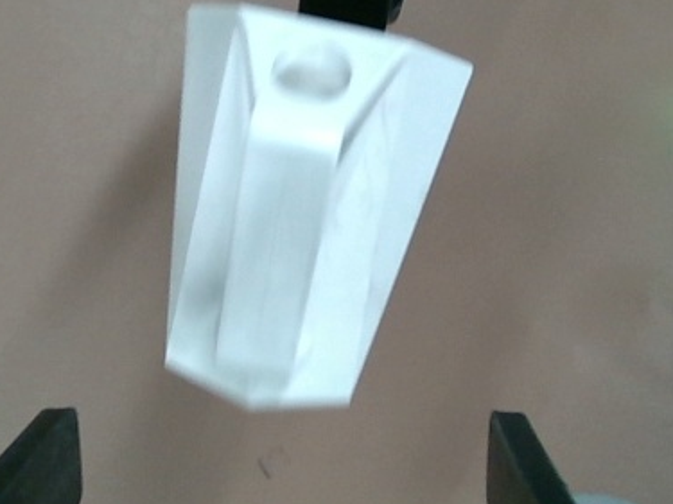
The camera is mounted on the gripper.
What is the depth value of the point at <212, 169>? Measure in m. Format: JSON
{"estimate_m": 0.249}
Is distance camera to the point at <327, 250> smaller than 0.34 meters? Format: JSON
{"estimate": true}
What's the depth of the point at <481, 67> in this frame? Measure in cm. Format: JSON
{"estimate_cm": 67.5}
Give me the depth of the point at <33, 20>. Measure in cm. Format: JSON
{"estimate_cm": 55.7}
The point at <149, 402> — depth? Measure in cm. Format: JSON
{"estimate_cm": 58.1}
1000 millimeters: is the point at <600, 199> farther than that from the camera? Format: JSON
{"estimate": false}
